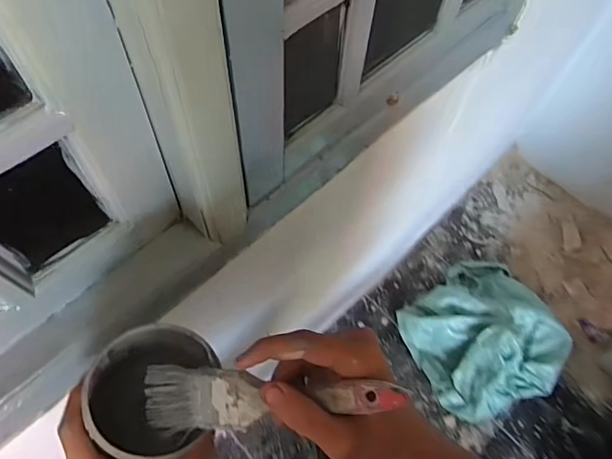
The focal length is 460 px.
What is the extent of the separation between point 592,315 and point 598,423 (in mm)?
369

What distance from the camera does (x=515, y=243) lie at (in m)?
1.734

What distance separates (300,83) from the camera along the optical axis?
43.3cm

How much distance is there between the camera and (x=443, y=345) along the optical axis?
144.3cm

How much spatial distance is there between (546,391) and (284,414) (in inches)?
56.93

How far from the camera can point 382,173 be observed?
2.907 feet

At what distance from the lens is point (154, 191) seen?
42.8cm

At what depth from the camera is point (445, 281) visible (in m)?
1.626

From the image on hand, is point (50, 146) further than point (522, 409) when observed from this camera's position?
No

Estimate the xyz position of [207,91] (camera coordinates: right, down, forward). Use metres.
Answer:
(-0.067, -0.094, 0.312)

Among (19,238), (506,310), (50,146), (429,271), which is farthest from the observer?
(429,271)

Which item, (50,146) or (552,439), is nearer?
(50,146)

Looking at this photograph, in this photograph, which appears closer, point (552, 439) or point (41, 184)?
point (41, 184)

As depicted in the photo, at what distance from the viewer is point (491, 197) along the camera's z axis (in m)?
1.854

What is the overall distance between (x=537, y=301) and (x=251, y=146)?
1343 millimetres

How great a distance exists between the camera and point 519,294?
4.904 ft

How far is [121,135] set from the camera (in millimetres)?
343

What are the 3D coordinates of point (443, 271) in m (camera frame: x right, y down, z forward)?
(0.500, 0.152, 1.666)

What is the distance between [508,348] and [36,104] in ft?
4.519

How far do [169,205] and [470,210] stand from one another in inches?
62.09

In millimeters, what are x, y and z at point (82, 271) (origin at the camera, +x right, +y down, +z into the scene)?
(-212, 40, 435)

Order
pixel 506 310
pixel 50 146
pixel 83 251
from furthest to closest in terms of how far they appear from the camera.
pixel 506 310 > pixel 83 251 > pixel 50 146

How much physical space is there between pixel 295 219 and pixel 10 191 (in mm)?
550
